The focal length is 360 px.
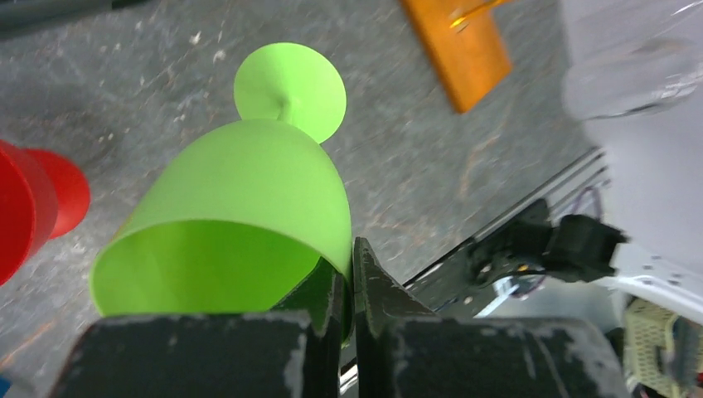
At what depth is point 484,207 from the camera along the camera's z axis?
1.797ft

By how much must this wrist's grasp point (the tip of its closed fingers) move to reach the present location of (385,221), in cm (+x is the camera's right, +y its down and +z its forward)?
(3.8, 0.9, 30.8)

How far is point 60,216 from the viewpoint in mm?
280

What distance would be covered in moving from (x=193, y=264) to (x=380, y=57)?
36.4 cm

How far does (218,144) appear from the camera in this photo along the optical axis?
122mm

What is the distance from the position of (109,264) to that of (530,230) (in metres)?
0.544

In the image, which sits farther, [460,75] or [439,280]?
[439,280]

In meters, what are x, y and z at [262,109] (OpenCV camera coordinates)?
(-0.062, -0.060, 0.236)

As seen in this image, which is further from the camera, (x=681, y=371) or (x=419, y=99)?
(x=681, y=371)

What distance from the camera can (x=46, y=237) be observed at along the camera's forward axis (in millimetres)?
185

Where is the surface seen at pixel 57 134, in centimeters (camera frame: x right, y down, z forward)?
(-24.5, -5.3, 28.9)

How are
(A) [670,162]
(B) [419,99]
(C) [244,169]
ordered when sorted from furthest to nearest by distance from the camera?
(A) [670,162]
(B) [419,99]
(C) [244,169]

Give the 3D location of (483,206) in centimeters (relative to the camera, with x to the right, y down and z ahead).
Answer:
(19.3, 0.9, 54.6)

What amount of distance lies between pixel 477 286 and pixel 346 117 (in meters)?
0.324

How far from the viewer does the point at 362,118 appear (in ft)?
1.413

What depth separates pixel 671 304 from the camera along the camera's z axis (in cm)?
42.5

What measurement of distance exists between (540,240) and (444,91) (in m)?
0.255

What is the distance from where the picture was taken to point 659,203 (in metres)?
0.668

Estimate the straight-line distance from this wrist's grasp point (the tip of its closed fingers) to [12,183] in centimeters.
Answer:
15.5

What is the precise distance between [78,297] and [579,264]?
542mm

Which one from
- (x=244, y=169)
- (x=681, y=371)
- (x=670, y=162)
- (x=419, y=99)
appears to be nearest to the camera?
(x=244, y=169)

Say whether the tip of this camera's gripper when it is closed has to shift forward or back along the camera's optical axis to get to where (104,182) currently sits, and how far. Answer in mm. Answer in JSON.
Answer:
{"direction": "forward", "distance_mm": 158}

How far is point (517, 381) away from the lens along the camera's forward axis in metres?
0.030

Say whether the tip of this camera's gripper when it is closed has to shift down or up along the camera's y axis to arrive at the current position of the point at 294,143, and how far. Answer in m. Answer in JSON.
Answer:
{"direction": "up", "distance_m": 0.040}

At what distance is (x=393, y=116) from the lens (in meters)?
0.453

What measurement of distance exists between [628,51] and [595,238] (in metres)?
0.231

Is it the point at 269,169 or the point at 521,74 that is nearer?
the point at 269,169
